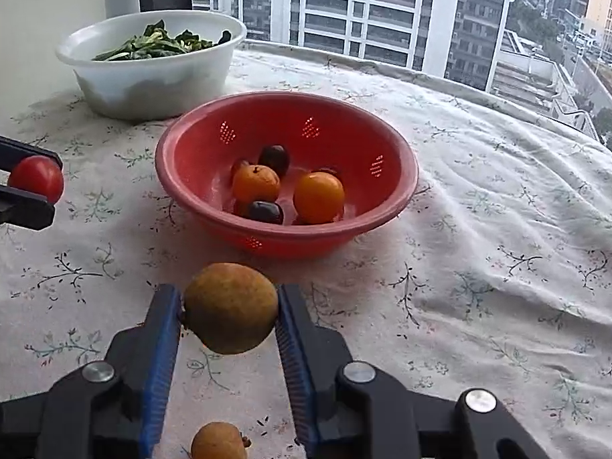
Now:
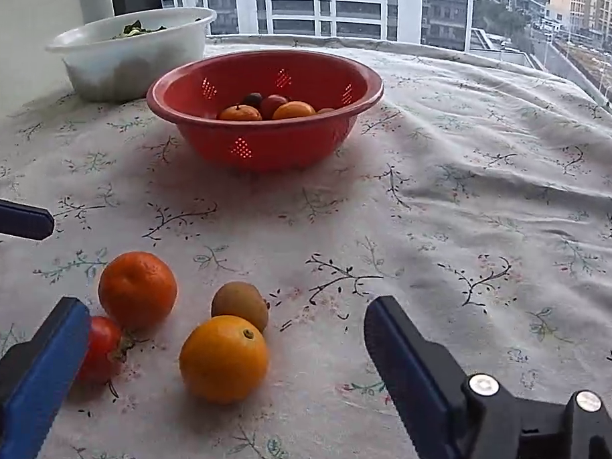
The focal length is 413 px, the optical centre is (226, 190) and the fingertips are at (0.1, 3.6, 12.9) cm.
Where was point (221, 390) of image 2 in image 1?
out of view
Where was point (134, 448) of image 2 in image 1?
out of view
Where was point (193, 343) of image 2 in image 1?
out of view
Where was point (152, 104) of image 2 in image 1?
[159, 165]
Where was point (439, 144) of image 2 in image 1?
[464, 240]
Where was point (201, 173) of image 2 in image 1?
[207, 246]
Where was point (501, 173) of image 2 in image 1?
[521, 289]
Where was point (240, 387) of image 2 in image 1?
out of view
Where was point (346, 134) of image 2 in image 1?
[369, 226]
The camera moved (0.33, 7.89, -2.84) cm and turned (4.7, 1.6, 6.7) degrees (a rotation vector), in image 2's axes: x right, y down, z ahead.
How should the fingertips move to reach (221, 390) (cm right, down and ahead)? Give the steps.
Same point in image 1: out of view, so can't triangulate
Estimated depth ≈ 14.5 cm
Right of the camera ≈ -0.2 cm
Down from the camera ≈ 7.7 cm
Offset = (right, down, depth) − fingertips = (-0.2, 7.7, 14.5) − (0.1, 3.6, 12.9) = (-0.3, 4.1, 1.6) cm
Between the fingers? no
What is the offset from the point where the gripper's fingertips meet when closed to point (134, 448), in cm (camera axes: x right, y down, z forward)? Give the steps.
Same point in image 1: out of view, so can't triangulate
Estimated depth ≈ 14.0 cm
Right of the camera ≈ -3.7 cm
Down from the camera ≈ 10.4 cm
Offset = (right, down, depth) − fingertips = (-3.7, 10.4, 14.0) − (0.1, 3.6, 12.9) = (-3.8, 6.8, 1.1) cm
Between the fingers? no
